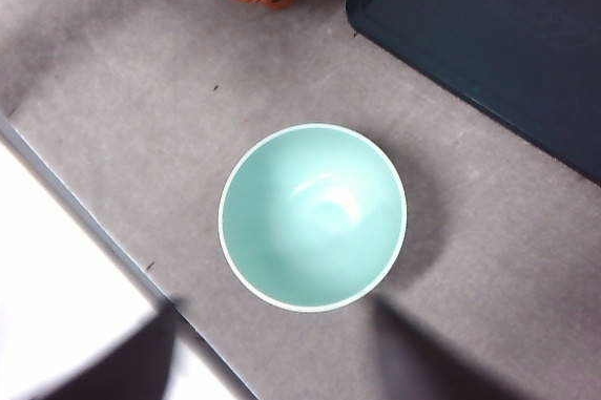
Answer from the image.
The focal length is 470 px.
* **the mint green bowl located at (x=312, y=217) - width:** 12 centimetres
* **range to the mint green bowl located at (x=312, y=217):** 34 centimetres
